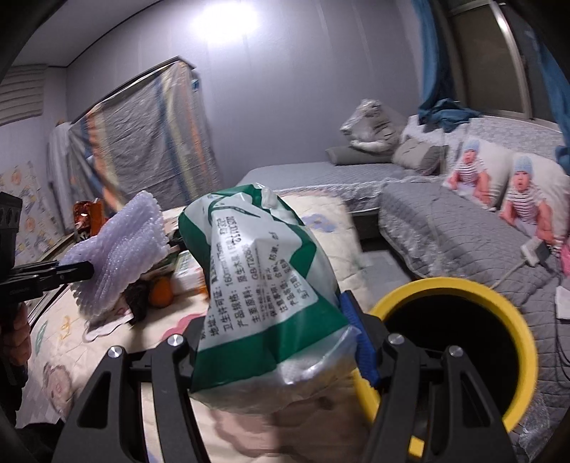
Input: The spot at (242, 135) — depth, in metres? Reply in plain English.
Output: Relative to the camera, the spot at (242, 135) sits at a depth of 1.919 metres.
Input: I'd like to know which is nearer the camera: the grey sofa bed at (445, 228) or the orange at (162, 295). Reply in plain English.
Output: In the comparison between the grey sofa bed at (445, 228) and the orange at (162, 295), the closer to the camera is the orange.
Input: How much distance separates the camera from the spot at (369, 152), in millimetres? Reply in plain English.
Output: The estimated depth of the spot at (369, 152) from the camera is 1719 millimetres.
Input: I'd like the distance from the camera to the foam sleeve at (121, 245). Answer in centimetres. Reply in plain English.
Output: The camera is separated from the foam sleeve at (121, 245) by 14.7 centimetres.
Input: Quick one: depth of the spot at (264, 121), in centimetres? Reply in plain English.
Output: The camera sees the spot at (264, 121) at a depth of 186.1 centimetres.
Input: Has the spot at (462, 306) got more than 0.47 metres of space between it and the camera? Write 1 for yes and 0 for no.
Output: 0
